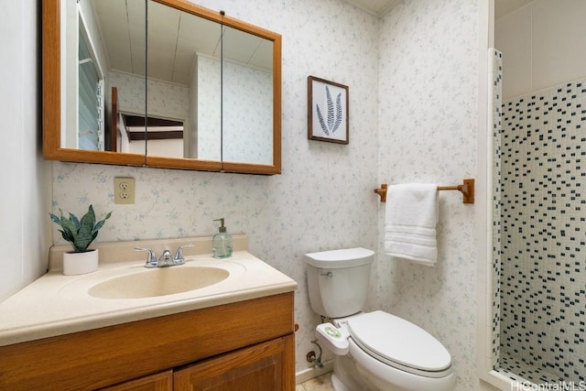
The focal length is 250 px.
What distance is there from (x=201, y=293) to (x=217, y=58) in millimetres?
1037

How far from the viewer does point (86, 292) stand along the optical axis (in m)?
0.71

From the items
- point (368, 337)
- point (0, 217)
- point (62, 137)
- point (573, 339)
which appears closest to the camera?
point (0, 217)

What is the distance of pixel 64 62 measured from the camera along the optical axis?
2.92ft

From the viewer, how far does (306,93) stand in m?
1.48

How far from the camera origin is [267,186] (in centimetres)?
136

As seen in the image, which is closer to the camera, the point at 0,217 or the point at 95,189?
the point at 0,217

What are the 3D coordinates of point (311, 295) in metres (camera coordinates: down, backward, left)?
(0.55, -1.41, -0.10)

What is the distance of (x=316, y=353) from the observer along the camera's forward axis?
1.49m

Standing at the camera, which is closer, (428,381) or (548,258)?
(428,381)

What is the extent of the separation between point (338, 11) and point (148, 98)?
4.19 ft

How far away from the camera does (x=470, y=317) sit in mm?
1228

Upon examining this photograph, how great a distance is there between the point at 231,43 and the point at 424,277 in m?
1.60

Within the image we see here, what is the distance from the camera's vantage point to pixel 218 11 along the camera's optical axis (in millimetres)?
1195

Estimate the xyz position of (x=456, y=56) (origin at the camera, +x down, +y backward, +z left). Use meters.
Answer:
(-0.72, -1.32, -0.85)

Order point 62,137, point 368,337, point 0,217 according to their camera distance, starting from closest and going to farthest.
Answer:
point 0,217, point 62,137, point 368,337

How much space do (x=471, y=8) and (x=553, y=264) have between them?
147 cm

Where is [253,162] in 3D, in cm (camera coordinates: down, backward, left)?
(-16, -123, 19)

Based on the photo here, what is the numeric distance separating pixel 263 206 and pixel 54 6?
1.07 meters

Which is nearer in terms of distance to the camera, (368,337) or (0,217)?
(0,217)

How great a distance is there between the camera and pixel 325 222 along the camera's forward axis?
1.54 meters

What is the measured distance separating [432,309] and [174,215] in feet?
4.72

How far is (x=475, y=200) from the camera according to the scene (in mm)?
1217
